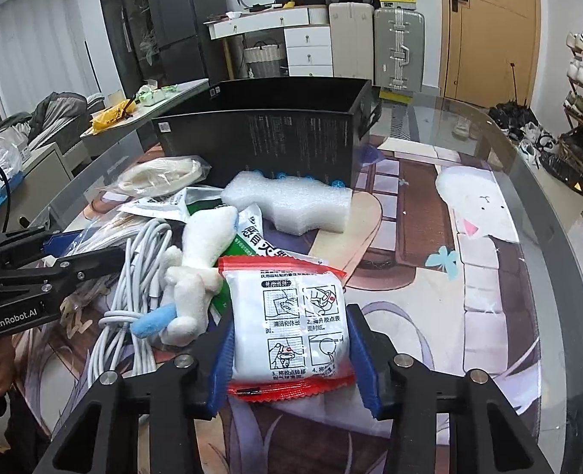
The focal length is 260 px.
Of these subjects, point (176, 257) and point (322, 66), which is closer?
point (176, 257)

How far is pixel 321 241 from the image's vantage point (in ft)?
0.573

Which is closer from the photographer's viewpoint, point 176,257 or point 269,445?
point 269,445

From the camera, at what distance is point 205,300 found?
0.125 m

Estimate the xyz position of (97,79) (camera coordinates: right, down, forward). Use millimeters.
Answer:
(-2424, -1998, 2165)

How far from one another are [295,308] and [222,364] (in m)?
0.038

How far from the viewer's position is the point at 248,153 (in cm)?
19.3

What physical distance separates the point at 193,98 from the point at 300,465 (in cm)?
31.0

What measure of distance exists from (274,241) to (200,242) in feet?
0.170

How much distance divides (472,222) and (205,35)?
2.416 m

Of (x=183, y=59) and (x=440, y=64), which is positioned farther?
(x=183, y=59)

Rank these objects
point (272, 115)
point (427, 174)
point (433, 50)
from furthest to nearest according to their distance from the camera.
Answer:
1. point (433, 50)
2. point (427, 174)
3. point (272, 115)

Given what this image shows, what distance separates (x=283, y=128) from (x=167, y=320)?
0.447ft

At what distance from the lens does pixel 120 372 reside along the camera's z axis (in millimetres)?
116

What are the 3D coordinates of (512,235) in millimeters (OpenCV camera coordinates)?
(181, -3, 159)

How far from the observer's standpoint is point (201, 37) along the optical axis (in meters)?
1.643

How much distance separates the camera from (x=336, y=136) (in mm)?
157

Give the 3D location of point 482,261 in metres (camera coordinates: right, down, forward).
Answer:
(0.133, 0.016, 0.148)

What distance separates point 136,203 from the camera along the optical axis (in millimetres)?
176

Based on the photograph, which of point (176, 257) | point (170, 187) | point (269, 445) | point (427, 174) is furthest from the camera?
point (427, 174)

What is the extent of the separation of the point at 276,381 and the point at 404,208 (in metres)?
0.157

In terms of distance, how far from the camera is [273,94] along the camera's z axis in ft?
0.863

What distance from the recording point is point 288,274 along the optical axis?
11.3 centimetres
